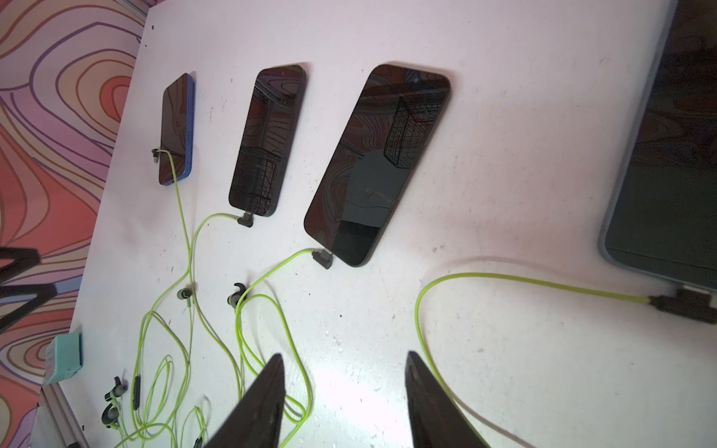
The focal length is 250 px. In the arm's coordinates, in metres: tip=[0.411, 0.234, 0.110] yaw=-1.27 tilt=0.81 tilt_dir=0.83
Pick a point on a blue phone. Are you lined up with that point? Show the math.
Blue phone: at (177, 101)
Spot straight below the gripper: (411, 328)
Offset right in the image ≈ -0.330 m
Offset up in the image ≈ 0.272 m
Image right, in the arm's axes = (cos(yaw), sin(yaw)) = (cos(-1.27), sin(-1.27)) = (0.296, -0.955)
Image up, in the arm's axes = (-sin(yaw), cos(yaw)) = (0.955, 0.296)
Move = offset right × image right + offset up × image up = -0.330 × (0.296, -0.955) + 0.272 × (0.955, 0.296) = (0.162, 0.396) m
Goal = tip + move = (0.411, 0.234) + (0.162, 0.396) = (0.573, 0.630) m
Distance to move = √(0.162² + 0.396²) = 0.428 m
Lined up (within 0.02 m)? 0.428 ≥ 0.02, so no
